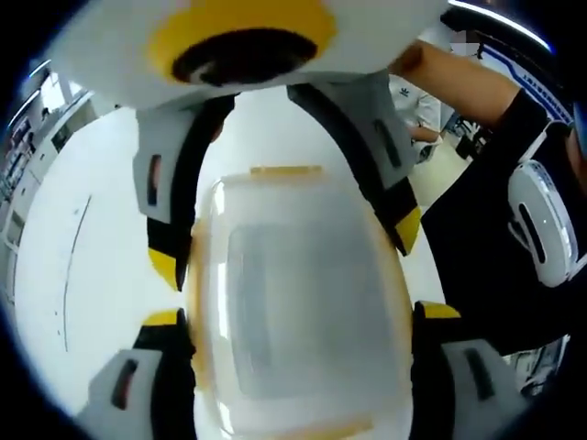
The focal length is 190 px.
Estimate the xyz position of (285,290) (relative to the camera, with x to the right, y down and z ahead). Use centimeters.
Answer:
(-1.3, 7.0, 18.4)

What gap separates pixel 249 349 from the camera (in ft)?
0.484

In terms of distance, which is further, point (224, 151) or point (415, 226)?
point (224, 151)

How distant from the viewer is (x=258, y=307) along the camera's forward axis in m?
0.171

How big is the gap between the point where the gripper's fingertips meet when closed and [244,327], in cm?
8.0

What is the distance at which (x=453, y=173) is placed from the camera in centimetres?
167.7

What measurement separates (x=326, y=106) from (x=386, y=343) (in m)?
0.215

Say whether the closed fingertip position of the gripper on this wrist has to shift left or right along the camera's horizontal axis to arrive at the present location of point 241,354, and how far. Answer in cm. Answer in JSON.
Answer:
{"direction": "left", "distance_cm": 5.1}

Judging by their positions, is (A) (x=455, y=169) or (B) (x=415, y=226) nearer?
(B) (x=415, y=226)

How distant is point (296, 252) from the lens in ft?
0.677

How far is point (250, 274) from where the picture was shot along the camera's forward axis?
0.188 m

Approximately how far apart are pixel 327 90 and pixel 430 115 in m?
0.912

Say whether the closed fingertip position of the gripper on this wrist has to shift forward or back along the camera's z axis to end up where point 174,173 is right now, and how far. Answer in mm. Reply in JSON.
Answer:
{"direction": "back", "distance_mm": 51}

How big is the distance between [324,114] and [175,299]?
209 millimetres

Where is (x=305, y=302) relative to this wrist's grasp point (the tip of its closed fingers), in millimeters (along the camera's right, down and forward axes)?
(10, 32, 55)

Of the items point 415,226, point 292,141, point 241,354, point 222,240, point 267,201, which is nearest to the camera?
point 415,226

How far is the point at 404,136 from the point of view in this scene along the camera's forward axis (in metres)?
0.079

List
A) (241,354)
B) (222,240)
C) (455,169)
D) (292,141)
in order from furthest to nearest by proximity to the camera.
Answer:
(455,169)
(292,141)
(222,240)
(241,354)

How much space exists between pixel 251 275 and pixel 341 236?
11.1 cm

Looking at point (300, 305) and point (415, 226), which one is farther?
point (300, 305)

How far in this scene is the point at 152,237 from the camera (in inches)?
3.52

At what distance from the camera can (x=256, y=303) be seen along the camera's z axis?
0.567 ft

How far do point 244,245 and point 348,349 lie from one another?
6.14 inches

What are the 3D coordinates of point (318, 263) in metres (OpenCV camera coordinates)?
(0.021, 0.047, 0.203)

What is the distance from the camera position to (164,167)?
7.0 centimetres

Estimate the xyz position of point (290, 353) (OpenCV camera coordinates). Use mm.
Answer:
(-8, 126, 150)

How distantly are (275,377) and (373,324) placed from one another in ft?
0.370
